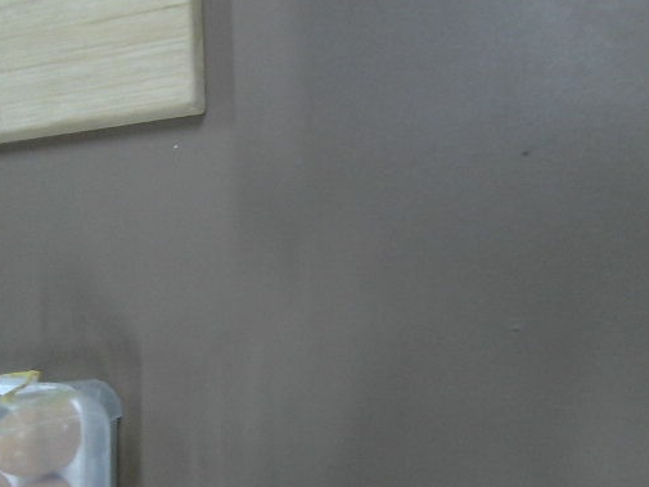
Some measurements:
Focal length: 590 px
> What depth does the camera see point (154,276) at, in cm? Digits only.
37.8
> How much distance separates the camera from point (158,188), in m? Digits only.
0.383
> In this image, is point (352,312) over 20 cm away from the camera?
Yep.
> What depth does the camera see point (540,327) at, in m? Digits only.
0.310
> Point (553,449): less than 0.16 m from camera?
Nope.
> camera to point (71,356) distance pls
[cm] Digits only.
38.9
